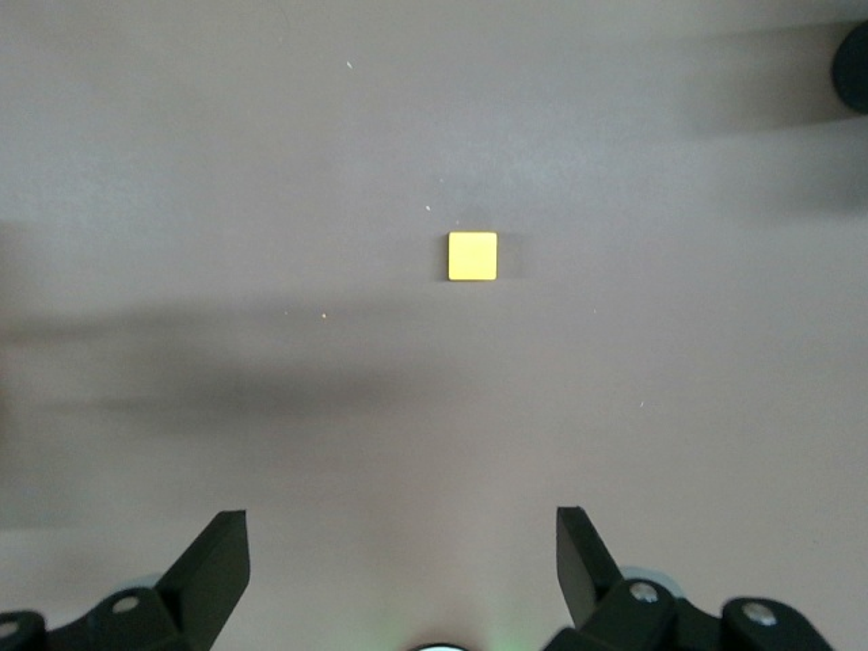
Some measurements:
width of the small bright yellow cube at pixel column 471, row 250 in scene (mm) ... 50
